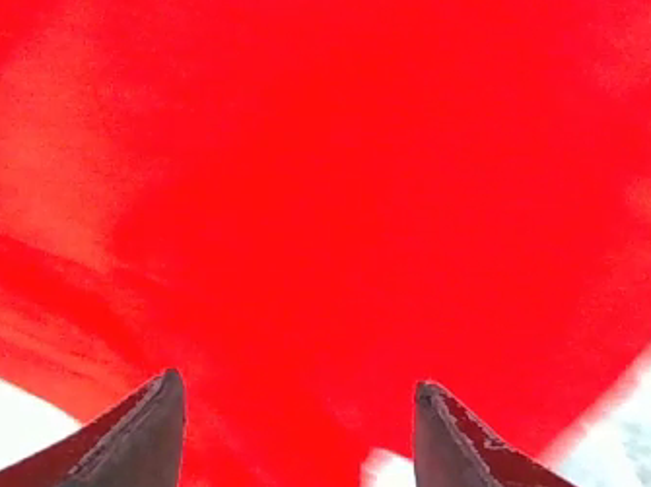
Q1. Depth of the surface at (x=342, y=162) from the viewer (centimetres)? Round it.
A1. Approximately 24 centimetres.

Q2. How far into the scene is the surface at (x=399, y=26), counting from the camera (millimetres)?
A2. 233 millimetres, roughly.

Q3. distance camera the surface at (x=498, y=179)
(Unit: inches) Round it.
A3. 10 inches, roughly.

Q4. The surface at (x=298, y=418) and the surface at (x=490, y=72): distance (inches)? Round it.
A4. 5 inches or so.

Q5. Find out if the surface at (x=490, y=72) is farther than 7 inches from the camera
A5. yes

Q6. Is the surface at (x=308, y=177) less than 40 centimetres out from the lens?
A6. yes

